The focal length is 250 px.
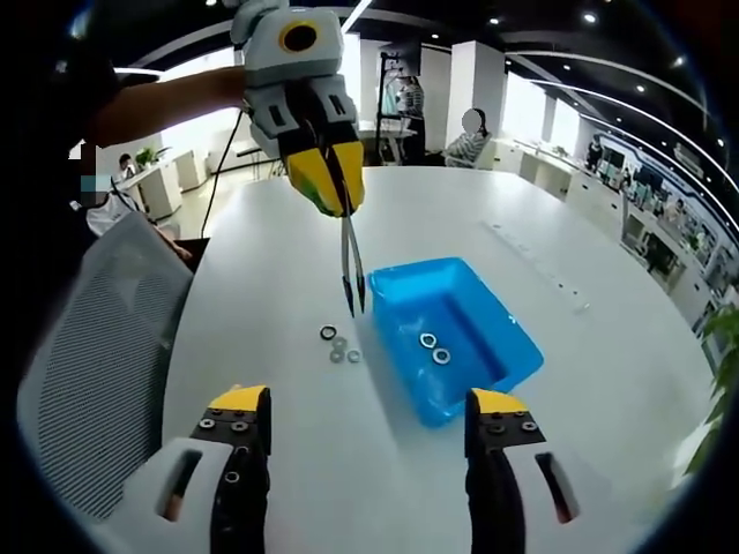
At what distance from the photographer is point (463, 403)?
15.1 cm

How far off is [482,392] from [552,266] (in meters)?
0.387

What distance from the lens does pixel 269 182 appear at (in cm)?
68.0

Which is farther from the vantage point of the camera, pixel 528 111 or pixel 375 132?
pixel 528 111

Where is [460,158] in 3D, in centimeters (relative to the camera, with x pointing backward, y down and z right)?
(-188.8, -110.9, 80.0)

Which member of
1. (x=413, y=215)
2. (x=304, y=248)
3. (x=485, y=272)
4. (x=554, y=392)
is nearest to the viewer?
(x=554, y=392)

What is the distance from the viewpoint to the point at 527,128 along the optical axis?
11.156 feet

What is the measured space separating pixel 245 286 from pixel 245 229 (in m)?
0.190

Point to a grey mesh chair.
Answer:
(94, 347)

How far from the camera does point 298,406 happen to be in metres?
0.195

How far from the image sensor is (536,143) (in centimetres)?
352.2

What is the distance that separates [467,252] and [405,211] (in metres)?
0.175

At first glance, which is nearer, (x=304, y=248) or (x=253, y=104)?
(x=253, y=104)

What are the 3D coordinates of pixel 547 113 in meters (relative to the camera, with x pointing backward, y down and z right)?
(-3.158, -3.550, 3.721)

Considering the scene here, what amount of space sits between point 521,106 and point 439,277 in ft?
17.075

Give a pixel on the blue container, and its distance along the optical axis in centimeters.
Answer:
[497, 347], 23.1 centimeters

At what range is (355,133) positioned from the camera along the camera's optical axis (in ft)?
0.476

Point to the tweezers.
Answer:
(346, 263)

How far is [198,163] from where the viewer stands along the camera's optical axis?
2908 mm

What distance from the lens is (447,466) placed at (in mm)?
153
